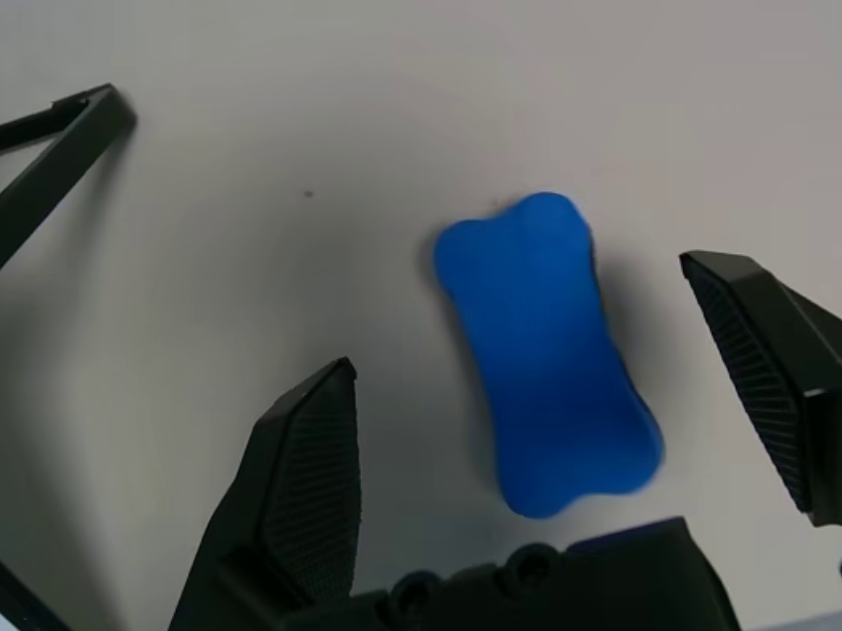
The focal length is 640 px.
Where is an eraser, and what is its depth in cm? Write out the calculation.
Position in the image: (548, 358)
Edge pixels: (479, 374), (608, 335)
Apparent span = √((608 - 479)² + (374 - 335)²) = 135 px
Actual span ≈ 3.0 cm
Depth = focal length · actual span / apparent span = 640 · 3.0 / 135 = 14.2 cm
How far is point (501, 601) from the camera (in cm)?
6.2
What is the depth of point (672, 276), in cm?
14.5
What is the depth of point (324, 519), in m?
0.097
